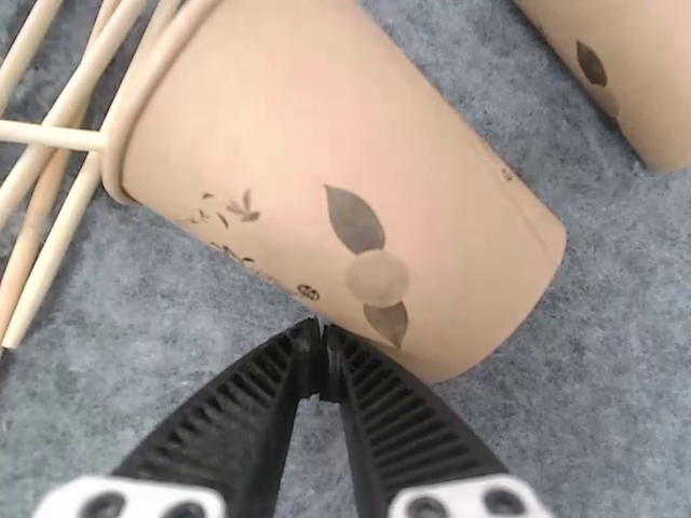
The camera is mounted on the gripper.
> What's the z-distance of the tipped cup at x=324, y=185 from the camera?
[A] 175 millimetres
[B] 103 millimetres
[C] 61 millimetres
B
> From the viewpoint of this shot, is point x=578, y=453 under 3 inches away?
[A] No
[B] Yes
A
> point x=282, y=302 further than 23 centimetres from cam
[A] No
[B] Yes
A
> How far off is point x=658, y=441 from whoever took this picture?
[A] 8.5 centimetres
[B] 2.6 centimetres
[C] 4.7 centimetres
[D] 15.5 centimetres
D
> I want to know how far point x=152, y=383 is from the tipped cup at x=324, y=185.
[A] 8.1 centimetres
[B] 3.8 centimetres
A
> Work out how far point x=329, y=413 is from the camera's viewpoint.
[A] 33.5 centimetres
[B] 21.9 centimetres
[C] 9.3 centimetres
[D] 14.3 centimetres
D
